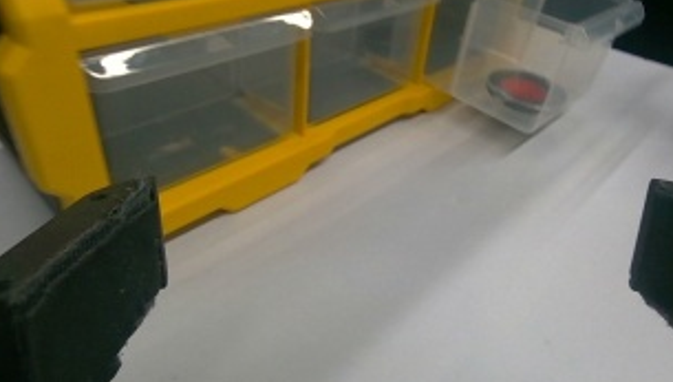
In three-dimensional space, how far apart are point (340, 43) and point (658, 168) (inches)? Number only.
10
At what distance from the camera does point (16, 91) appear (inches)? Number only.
7
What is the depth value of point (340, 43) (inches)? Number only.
12
